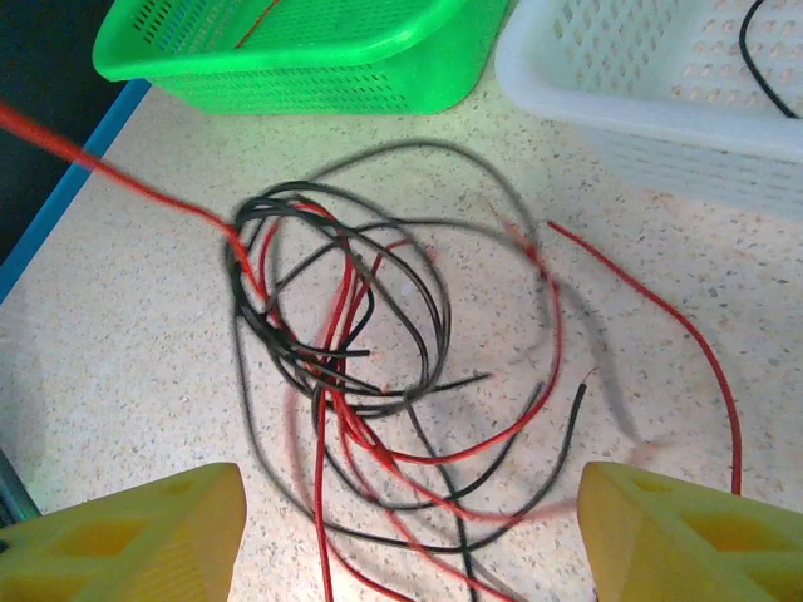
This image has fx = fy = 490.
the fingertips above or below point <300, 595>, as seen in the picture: above
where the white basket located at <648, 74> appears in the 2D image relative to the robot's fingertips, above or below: above
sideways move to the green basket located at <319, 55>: left: 5.1 cm
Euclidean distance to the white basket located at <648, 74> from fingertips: 28.1 cm
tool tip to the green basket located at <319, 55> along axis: 24.5 cm
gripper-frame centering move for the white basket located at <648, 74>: right: 13.5 cm and up: 6.8 cm
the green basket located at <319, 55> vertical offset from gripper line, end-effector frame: up: 7.7 cm
